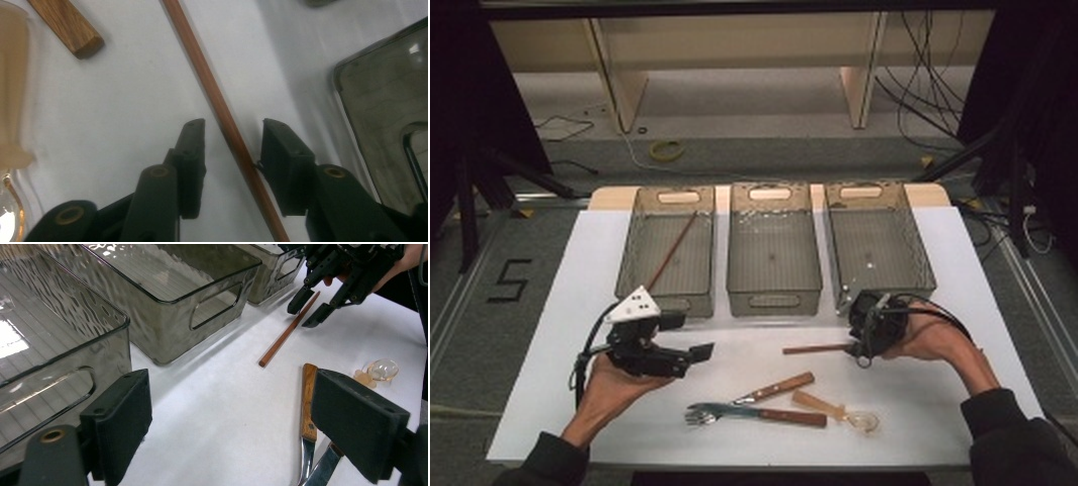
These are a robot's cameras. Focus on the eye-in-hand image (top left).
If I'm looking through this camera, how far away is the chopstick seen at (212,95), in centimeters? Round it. About 12cm.
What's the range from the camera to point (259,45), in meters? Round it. About 0.12m.
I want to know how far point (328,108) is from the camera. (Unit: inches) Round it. About 5in.
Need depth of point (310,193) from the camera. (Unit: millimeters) About 68mm.
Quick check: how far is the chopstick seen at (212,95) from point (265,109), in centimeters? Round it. About 3cm.
